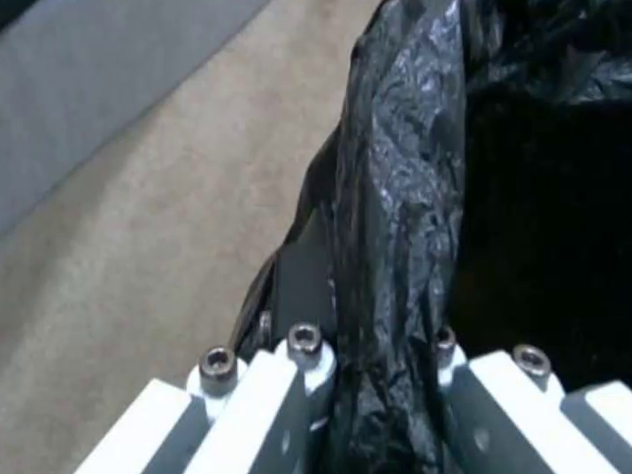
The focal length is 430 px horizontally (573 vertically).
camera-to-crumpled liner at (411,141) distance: 11.1 cm
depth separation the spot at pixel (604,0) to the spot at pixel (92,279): 33.1 cm
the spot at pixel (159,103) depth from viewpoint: 63.0 cm
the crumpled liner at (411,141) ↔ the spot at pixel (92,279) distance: 47.5 cm
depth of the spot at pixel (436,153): 11.2 cm
